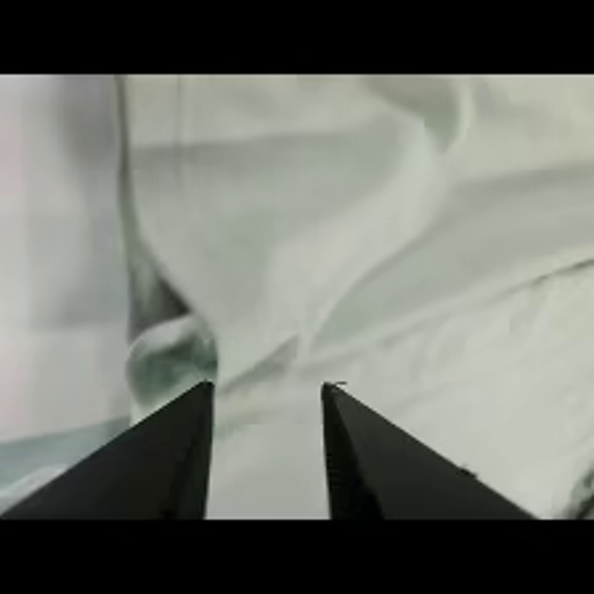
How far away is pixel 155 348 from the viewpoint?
0.235 meters

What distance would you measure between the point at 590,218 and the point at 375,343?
16.7 cm

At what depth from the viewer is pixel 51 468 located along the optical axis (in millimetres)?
230

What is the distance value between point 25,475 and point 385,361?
174 millimetres

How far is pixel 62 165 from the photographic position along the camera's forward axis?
19.3cm

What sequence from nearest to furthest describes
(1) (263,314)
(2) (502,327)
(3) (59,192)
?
(3) (59,192) < (1) (263,314) < (2) (502,327)

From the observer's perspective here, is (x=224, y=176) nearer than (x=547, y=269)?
Yes

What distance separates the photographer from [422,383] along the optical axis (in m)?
0.343

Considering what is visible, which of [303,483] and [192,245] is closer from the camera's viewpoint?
[192,245]

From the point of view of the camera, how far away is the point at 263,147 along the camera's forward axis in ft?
0.757

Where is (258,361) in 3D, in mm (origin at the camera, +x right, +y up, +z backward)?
(-8, -23, -268)

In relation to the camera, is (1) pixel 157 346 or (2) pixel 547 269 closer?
(1) pixel 157 346

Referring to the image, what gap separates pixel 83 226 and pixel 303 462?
0.165 metres

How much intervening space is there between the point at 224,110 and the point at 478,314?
0.649 ft

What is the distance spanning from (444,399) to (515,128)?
150mm

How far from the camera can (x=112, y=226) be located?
0.688 feet

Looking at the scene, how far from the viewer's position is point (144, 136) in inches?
8.05

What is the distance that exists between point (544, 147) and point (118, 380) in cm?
24.1

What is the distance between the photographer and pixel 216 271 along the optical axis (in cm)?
23.8

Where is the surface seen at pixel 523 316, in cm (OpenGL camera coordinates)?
(14.6, -0.6, -37.6)

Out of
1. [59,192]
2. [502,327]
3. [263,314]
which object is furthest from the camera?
[502,327]

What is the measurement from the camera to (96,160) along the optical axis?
0.652 feet

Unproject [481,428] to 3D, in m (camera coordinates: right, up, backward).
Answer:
(0.127, -0.075, -0.396)
